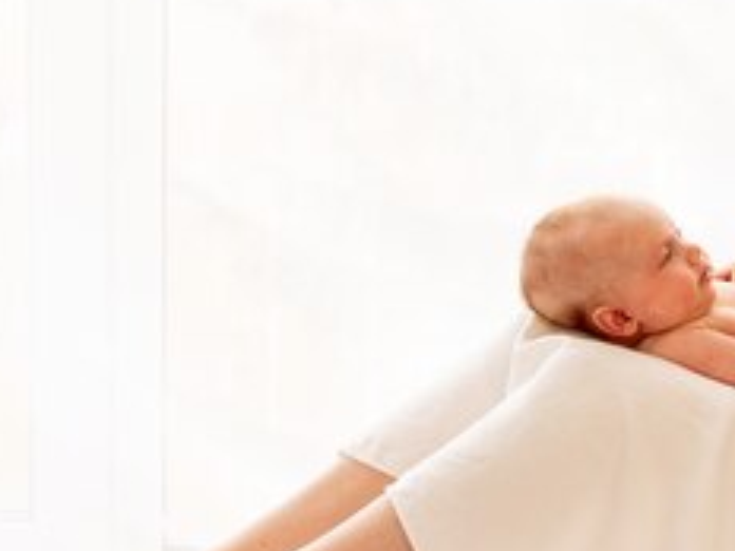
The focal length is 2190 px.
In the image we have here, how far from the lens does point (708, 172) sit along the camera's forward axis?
8.64 feet

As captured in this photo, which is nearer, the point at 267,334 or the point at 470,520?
the point at 470,520

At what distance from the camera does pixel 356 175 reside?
8.66 ft

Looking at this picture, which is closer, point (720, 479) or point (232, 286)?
point (720, 479)

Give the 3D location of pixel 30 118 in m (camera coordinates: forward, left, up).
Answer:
(2.67, 0.40, 0.19)

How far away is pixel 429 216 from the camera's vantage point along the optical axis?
2.65 metres

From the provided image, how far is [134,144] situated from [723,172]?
2.33ft

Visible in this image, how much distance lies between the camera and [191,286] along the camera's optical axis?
8.79 ft

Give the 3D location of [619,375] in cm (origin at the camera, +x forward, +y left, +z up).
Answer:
(205, -24, -9)

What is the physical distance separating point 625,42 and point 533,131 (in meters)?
0.15

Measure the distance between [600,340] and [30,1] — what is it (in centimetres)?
88

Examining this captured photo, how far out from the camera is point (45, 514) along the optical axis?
9.00 feet

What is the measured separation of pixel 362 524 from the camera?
204cm

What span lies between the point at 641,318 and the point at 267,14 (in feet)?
2.30

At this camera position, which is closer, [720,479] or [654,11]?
[720,479]

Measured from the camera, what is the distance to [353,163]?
264cm

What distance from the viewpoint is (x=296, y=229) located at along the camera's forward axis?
2.66 meters

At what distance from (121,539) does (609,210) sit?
87 centimetres

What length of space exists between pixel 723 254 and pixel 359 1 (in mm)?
536

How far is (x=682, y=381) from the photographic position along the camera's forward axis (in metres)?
2.08

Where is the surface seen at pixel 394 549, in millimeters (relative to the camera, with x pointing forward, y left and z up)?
(2020, -25, -251)
